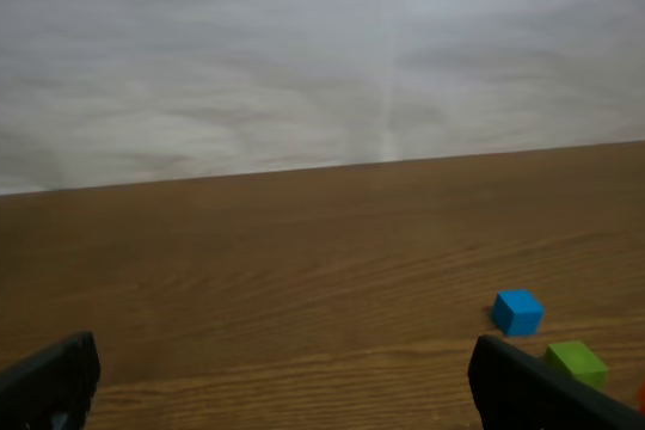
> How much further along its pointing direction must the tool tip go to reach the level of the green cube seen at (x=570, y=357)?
5.5 in.
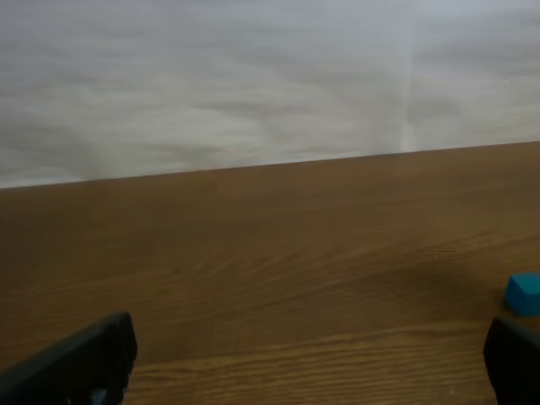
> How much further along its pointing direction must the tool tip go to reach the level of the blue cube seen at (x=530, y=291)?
7.4 in.
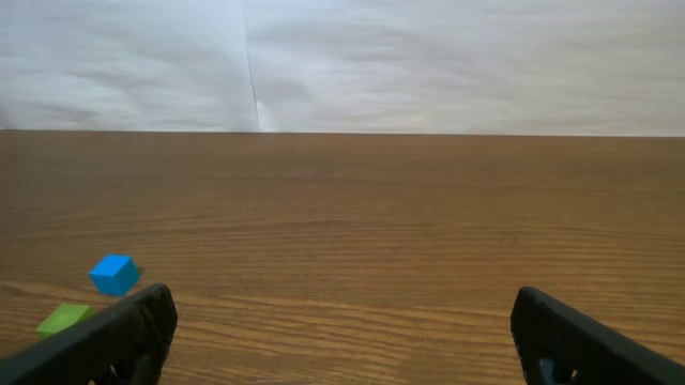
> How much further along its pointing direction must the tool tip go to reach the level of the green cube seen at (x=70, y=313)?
4.9 in.
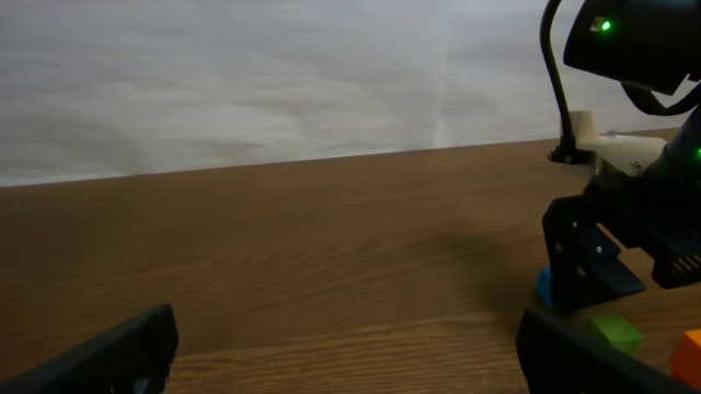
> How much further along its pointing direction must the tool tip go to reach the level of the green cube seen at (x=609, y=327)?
5.5 in.
